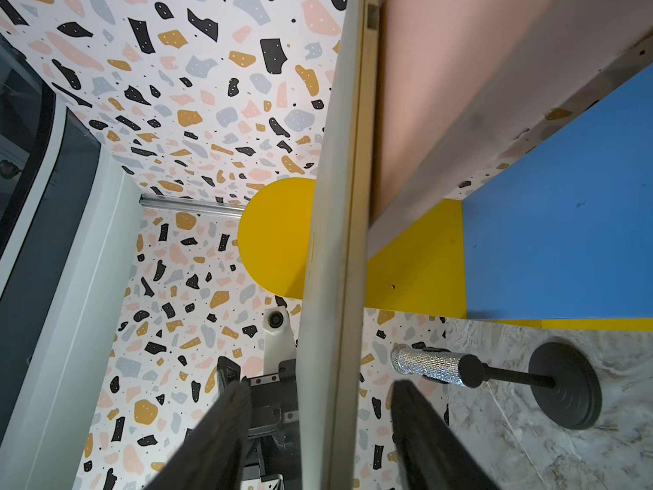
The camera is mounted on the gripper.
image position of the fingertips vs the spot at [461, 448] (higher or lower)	Higher
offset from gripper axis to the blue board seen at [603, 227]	Right by 27 centimetres / down by 3 centimetres
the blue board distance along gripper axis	19 centimetres
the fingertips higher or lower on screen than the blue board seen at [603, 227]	Lower
